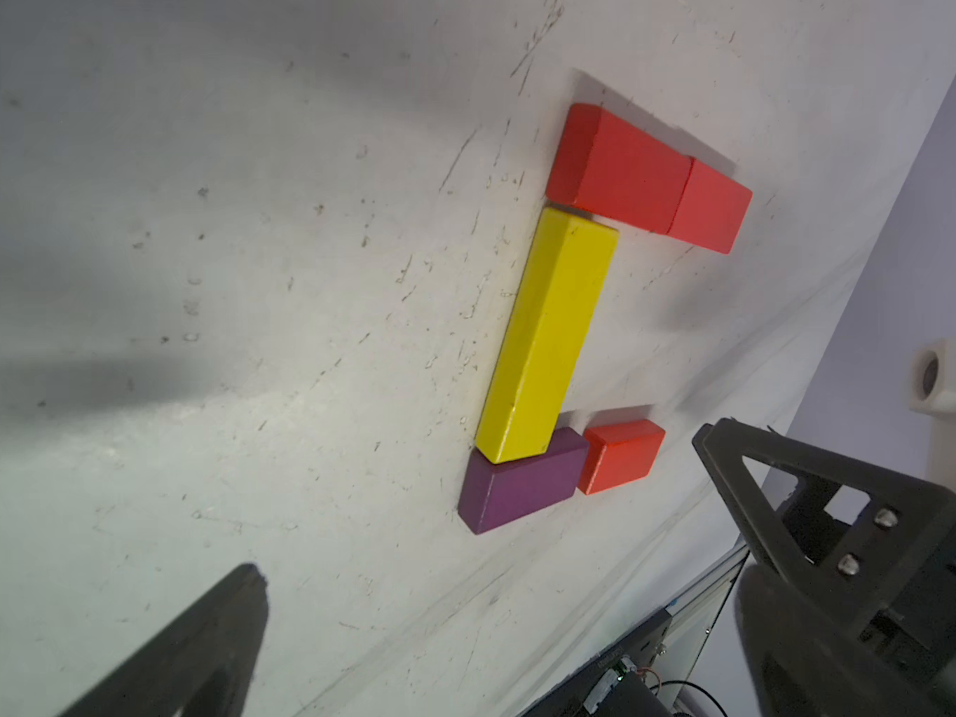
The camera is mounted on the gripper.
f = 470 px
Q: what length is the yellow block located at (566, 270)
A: Looks like 8.8 cm.
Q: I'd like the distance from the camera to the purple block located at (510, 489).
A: 18.9 cm or so.
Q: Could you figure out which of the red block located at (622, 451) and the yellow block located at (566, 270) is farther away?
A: The red block, I'd say.
